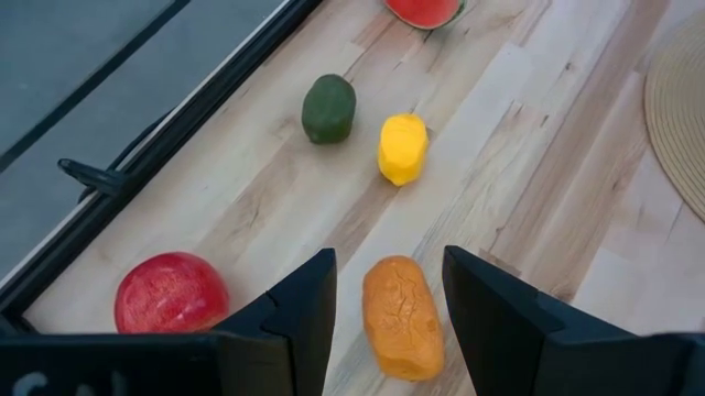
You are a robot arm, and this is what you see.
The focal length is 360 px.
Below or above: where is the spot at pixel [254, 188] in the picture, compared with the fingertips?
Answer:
above
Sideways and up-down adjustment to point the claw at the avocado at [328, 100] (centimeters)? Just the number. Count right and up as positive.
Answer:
[-3.7, 3.0]
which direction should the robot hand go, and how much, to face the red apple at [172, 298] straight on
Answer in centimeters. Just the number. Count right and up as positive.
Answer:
[-14.4, -9.9]
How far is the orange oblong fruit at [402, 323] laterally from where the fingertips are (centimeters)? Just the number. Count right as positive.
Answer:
2.3
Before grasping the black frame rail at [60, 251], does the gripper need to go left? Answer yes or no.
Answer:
yes
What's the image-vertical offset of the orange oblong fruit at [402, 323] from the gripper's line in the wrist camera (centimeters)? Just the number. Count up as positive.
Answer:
-11.3
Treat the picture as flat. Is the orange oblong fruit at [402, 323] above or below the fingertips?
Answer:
below
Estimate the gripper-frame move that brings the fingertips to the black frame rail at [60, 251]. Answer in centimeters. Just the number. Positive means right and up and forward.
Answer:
[-29.7, -10.6, 20.6]
